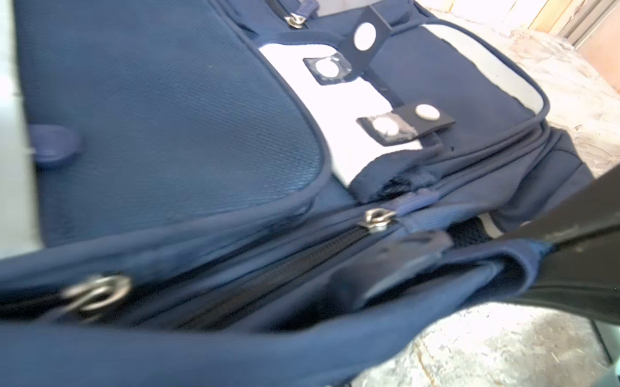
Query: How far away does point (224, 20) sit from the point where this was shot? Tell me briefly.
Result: 166 millimeters from the camera.
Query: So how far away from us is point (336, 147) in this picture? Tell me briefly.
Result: About 132 millimeters from the camera.
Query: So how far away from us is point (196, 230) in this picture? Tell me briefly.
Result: Estimated at 82 millimeters.
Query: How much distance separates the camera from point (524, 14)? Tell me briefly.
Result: Estimated at 532 millimeters.
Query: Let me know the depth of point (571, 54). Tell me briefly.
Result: Around 500 millimeters.
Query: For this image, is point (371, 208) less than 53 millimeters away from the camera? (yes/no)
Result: No.
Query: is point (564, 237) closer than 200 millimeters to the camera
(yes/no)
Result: Yes.
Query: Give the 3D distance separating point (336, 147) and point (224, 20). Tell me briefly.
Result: 92 millimeters or so.
